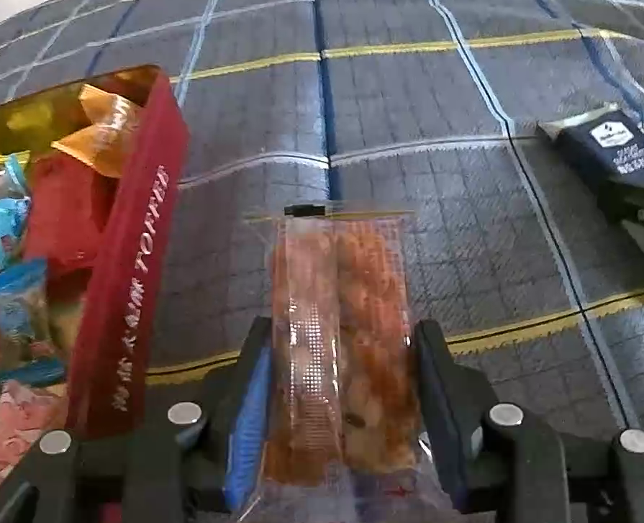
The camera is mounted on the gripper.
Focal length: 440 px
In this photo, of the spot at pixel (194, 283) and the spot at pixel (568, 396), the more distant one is the spot at pixel (194, 283).
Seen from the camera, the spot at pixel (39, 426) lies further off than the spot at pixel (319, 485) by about 4 cm.
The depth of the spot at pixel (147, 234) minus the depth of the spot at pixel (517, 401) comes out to 4 cm.
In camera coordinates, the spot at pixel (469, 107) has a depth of 24 cm.
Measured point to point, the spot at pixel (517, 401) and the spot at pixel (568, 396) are 2 cm apart.
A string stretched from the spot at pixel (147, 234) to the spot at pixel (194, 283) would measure 3 cm.
